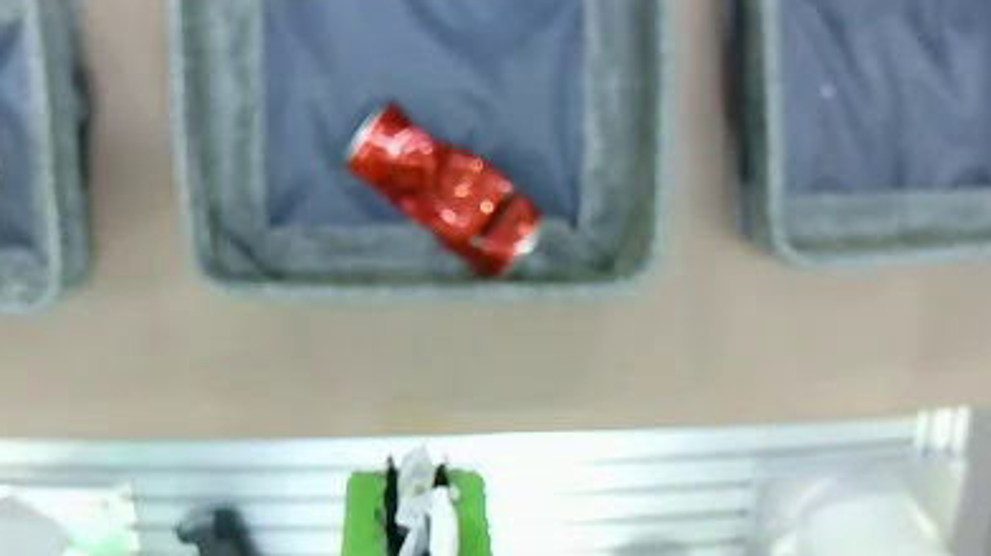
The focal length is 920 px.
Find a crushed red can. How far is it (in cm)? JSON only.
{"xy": [443, 185], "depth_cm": 55.5}
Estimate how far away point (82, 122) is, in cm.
59.8
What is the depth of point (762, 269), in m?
0.605
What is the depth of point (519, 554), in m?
0.770
